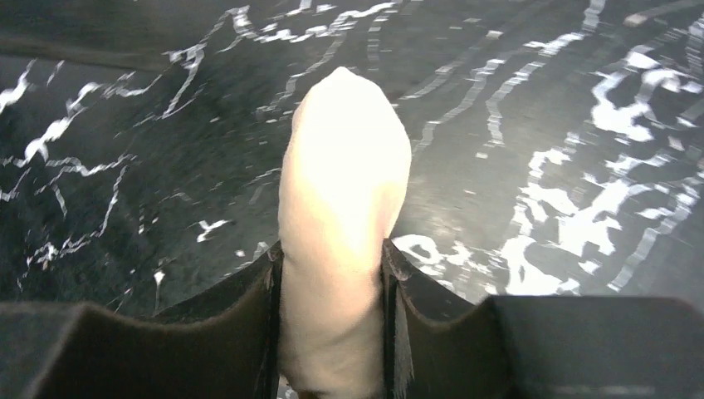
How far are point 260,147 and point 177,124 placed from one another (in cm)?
4.6

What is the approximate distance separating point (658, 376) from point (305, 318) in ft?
0.288

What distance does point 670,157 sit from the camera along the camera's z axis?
15.8 centimetres

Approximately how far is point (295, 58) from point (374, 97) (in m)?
0.074

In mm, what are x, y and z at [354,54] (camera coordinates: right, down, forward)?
(1, -73, 176)

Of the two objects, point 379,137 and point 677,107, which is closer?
point 379,137

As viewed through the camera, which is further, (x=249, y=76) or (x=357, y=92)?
(x=249, y=76)

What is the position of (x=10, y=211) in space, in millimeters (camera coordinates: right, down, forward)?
(-180, 4, 187)

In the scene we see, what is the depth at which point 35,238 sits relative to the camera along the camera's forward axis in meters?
0.184

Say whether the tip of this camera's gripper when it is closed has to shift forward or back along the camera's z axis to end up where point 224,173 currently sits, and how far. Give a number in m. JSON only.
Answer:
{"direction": "forward", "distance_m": 0.028}

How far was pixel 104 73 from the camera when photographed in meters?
0.188

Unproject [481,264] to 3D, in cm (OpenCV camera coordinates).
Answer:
(5.8, 2.8, 16.2)

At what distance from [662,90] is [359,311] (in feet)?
0.558

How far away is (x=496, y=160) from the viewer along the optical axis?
6.50 inches

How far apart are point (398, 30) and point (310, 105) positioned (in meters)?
0.082

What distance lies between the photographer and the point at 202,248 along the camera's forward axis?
0.574ft

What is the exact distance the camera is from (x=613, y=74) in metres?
0.163

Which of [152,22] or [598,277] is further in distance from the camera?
[152,22]

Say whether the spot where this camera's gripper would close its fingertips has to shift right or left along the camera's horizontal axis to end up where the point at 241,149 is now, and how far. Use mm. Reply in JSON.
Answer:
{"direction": "left", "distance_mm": 47}

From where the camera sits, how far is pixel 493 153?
16.5cm

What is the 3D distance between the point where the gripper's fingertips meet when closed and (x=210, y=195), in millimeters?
71

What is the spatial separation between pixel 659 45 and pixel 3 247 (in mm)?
336

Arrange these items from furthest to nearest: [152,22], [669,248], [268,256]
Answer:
[152,22] → [669,248] → [268,256]

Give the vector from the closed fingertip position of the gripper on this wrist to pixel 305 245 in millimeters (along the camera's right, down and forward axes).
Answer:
(-6, -5, -41)

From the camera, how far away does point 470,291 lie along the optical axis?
0.529 feet

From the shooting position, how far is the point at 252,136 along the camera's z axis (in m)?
0.177

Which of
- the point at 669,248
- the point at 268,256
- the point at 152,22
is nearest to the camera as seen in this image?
the point at 268,256
